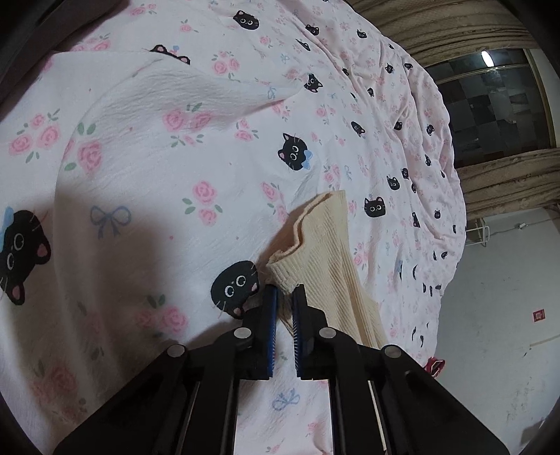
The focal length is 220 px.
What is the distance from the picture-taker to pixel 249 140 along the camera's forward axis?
0.12m

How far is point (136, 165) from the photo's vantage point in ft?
0.22

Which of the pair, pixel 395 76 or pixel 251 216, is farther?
pixel 395 76

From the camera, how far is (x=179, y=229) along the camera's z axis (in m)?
0.08

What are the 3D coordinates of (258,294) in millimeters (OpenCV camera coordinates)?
(-12, 30, 112)

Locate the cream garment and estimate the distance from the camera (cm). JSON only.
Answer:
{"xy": [325, 252], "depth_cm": 15.1}

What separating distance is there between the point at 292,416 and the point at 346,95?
41.4 cm

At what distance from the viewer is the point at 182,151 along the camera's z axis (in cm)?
8.6

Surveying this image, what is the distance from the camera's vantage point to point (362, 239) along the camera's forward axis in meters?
0.21

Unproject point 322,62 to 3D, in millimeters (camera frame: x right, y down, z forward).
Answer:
(71, -297, 272)

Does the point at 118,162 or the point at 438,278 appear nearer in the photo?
the point at 118,162

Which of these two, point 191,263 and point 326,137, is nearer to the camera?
point 191,263

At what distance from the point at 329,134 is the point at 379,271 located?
0.16m

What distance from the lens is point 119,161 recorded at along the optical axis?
62 mm

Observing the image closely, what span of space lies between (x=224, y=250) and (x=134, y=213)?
45 millimetres

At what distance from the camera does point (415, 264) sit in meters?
0.36

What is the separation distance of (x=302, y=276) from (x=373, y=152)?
26.9cm

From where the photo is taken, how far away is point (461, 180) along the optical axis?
52.31 inches
